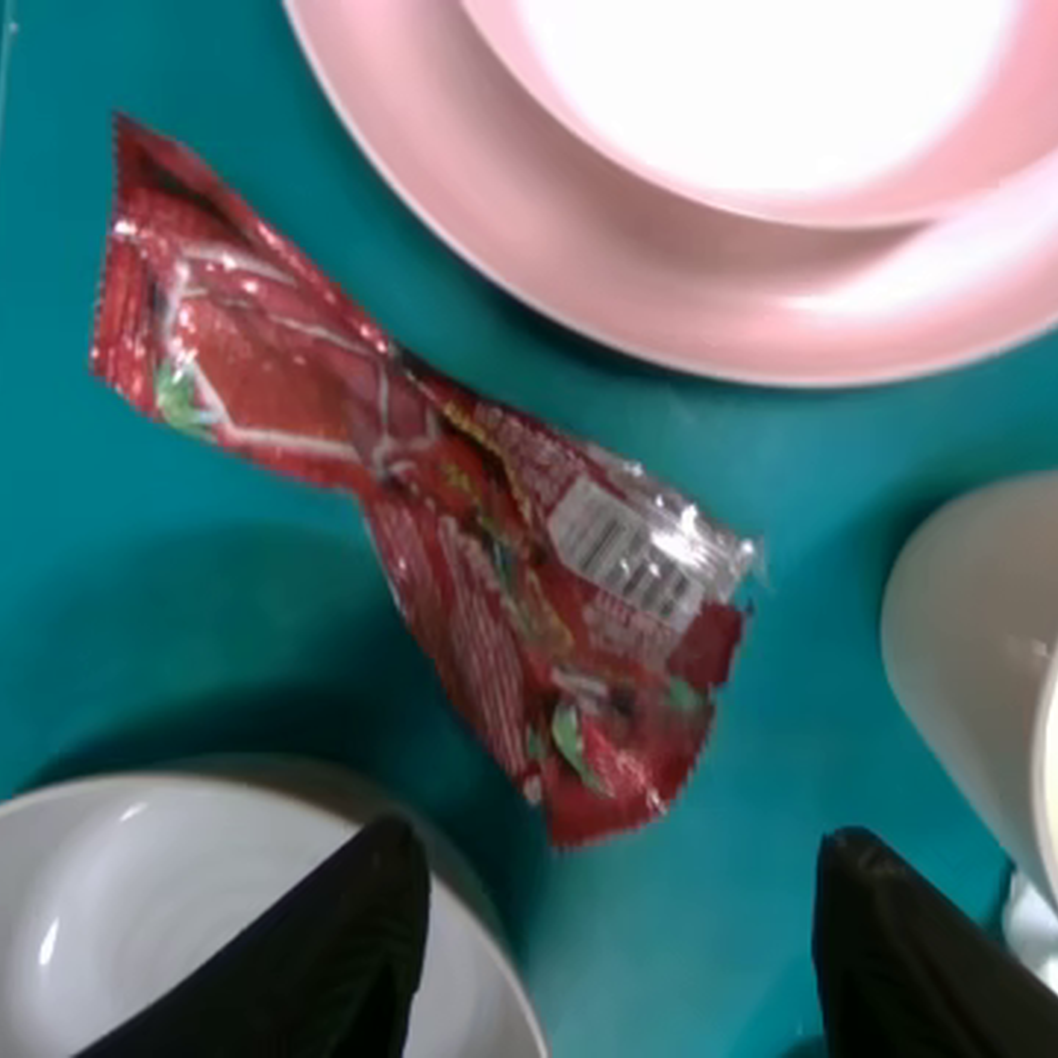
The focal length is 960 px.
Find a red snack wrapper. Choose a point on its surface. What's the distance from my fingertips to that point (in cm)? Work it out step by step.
Where the fingertips would meet: pixel (617, 870), depth ≈ 9.5 cm
Red snack wrapper: pixel (568, 574), depth ≈ 17.0 cm
Forward = object depth - fingertip depth = 17.0 - 9.5 = 7.5 cm
Right of the fingertips ≈ -0.9 cm
Down from the fingertips ≈ -2.6 cm
Straight-line distance = sqrt(forward^2 + right^2 + down^2) = sqrt(7.5^2 + (-0.9)^2 + (-2.6)^2) = 8.0 cm
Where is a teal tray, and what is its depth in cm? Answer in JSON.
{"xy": [148, 621], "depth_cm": 18.4}
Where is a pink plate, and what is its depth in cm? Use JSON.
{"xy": [736, 298], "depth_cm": 17.3}
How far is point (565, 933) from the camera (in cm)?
19.4
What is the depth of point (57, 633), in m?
0.184
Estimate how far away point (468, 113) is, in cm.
16.8
